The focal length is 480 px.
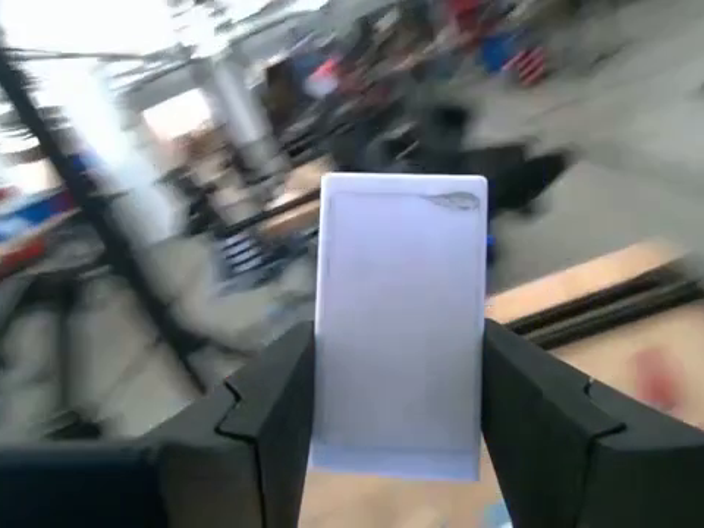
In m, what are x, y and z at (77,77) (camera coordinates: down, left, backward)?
(-1.556, 2.287, -3.927)

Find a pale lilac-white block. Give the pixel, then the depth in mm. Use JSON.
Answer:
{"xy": [402, 316], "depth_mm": 95}

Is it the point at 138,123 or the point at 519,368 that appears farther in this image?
the point at 138,123

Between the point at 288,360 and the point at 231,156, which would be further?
the point at 231,156

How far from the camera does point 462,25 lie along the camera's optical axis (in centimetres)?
503.1

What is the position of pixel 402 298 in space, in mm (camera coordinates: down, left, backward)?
(7, -10, -95)

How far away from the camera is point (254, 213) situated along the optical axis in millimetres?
2174

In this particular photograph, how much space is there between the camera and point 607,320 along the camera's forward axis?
0.678m

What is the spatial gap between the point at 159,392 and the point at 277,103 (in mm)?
2476

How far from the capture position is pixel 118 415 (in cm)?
270.6

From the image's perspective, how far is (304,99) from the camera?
157.13 inches

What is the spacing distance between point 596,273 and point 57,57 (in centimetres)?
451.1

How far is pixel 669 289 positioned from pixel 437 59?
499.4cm

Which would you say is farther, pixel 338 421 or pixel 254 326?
pixel 254 326

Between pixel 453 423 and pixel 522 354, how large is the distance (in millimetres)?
20

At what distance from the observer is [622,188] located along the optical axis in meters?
2.849

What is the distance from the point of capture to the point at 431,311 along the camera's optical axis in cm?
9.4

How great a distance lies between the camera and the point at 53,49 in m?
3.866
